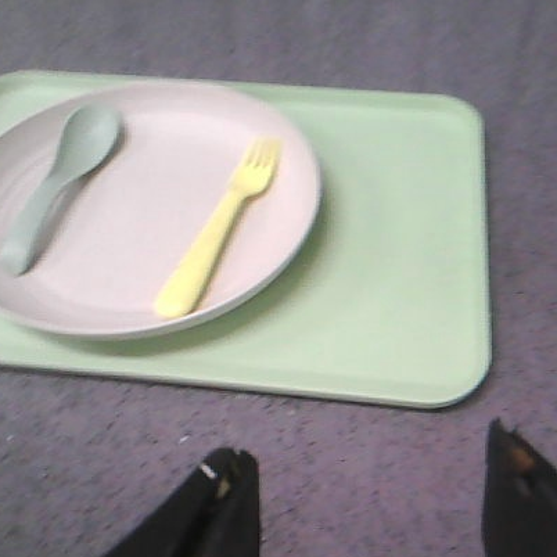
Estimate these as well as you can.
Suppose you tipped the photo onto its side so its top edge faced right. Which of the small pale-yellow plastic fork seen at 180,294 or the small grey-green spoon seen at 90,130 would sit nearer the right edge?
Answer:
The small grey-green spoon
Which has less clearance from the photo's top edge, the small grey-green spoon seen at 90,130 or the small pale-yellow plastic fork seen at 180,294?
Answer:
The small grey-green spoon
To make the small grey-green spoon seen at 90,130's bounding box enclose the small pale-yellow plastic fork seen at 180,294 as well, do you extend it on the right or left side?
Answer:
Right
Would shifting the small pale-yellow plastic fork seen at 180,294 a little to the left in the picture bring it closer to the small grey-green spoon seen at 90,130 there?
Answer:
Yes
